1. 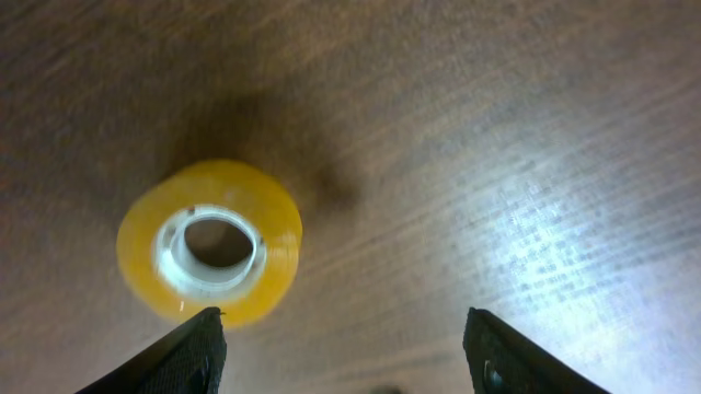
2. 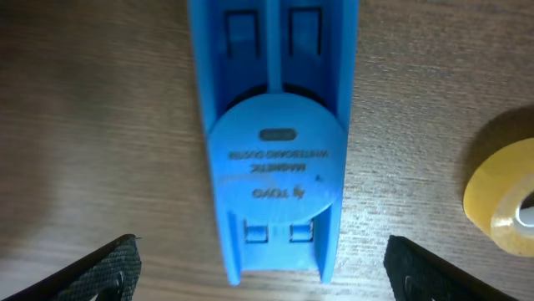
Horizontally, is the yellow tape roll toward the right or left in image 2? right
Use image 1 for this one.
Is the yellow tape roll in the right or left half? left
